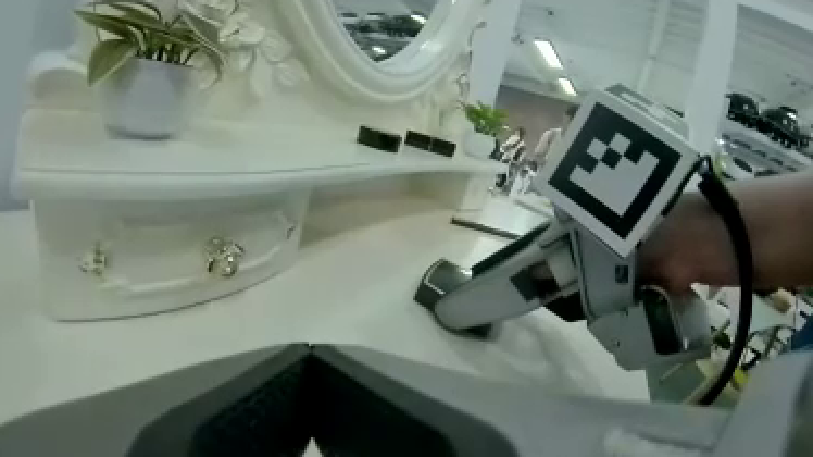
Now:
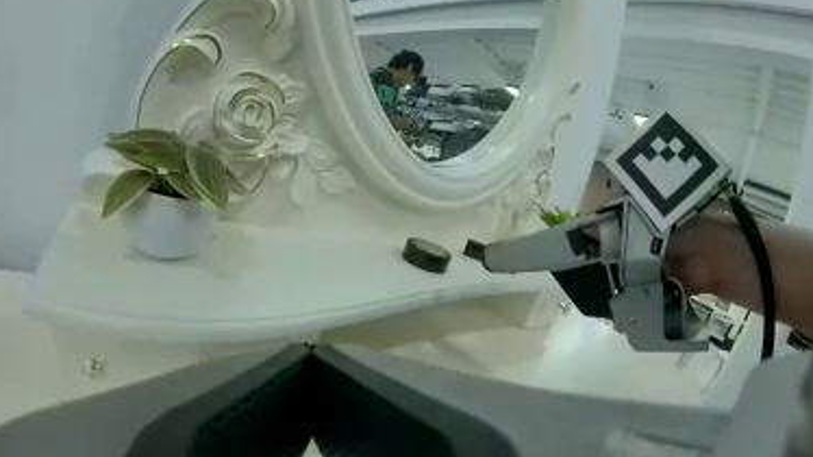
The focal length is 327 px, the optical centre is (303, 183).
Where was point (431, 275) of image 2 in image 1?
[385, 153]
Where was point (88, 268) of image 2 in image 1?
[74, 148]
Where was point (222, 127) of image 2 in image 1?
[186, 10]
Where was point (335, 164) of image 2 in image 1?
[289, 55]
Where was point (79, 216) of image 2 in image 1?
[36, 120]
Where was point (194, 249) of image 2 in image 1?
[176, 127]
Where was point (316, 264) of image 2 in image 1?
[289, 142]
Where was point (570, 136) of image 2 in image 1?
[484, 43]
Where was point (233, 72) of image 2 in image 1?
out of view
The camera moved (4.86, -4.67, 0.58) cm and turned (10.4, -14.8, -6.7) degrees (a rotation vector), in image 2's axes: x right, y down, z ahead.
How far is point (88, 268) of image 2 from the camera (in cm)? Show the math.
In image 1: (74, 148)
Lens distortion: too large to triangulate
Depth ≈ 15.9 cm
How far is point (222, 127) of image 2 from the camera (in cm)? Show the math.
In image 1: (186, 10)
Lens distortion: too large to triangulate
Depth ≈ 24.1 cm
